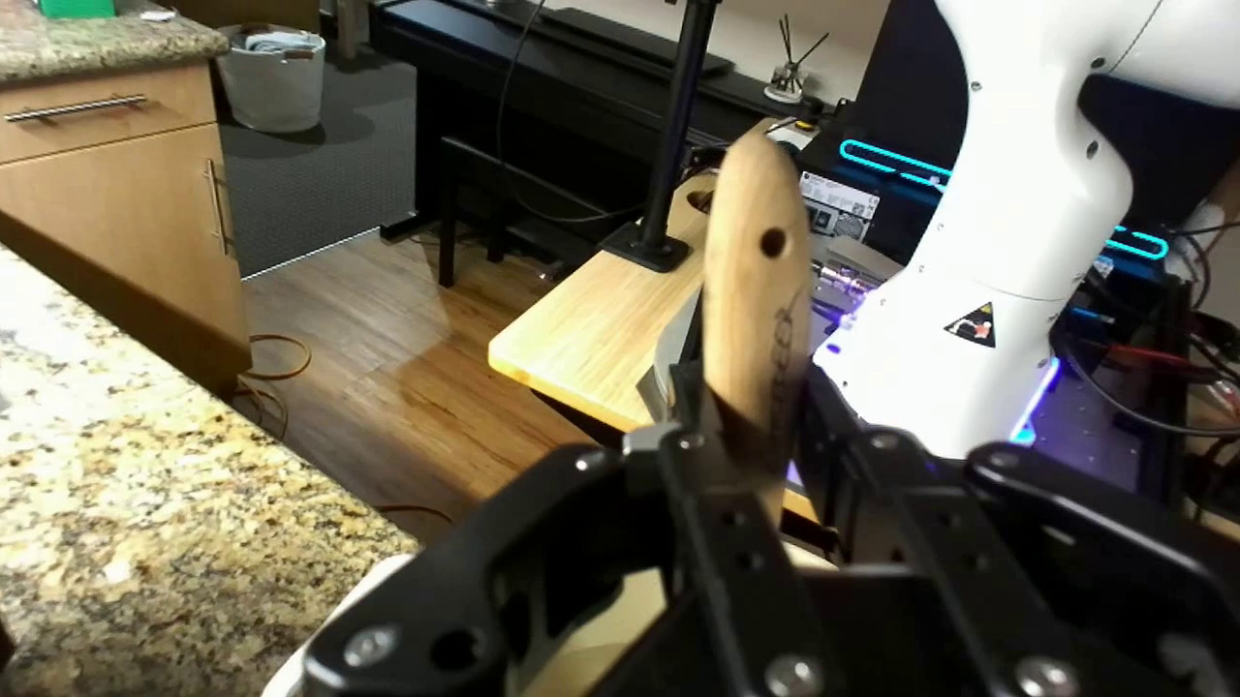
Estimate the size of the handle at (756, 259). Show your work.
True size ≈ 7.3 cm
Opposite edges: (752, 477), (759, 133)
Size in the image = sqrt((759 - 752)^2 + (477 - 133)^2) = 344 px
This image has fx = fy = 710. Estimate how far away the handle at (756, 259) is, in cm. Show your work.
Depth = focal length * true size / size in the image = 710 * 7.3 / 344 = 15.1 cm
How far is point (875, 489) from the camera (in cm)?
11.1
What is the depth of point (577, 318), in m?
0.67
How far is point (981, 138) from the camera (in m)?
0.48
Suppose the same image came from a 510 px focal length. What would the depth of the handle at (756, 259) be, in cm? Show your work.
Depth = focal length * true size / size in the image = 510 * 7.3 / 344 = 10.8 cm
